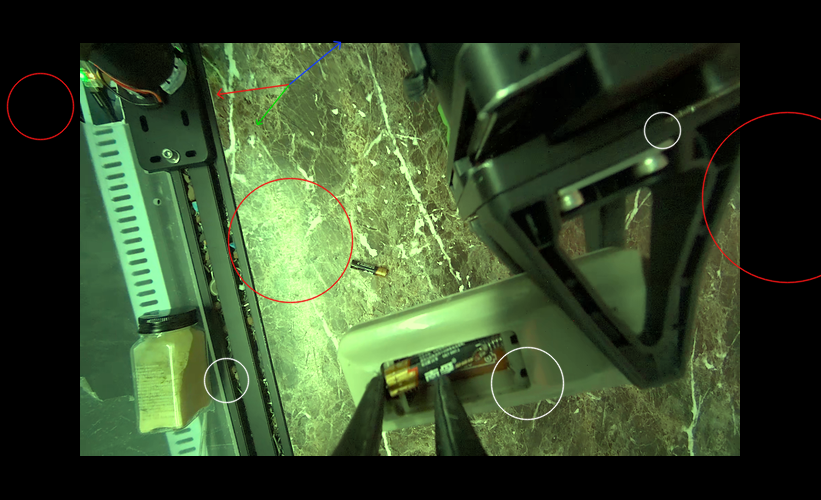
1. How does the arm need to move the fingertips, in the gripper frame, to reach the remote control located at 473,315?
Getting the fingertips onto the remote control located at 473,315 requires moving 0.03 metres to the right, 0.03 metres up and 0.01 metres forward.
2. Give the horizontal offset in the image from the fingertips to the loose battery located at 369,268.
Measured left/right from the fingertips, the loose battery located at 369,268 sits 0.04 metres to the left.
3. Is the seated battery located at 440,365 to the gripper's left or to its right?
Relative to the gripper, the seated battery located at 440,365 is on the right.
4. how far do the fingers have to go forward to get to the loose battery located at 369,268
The remaining forward travel before the fingers are even with the loose battery located at 369,268 is 0.18 metres.
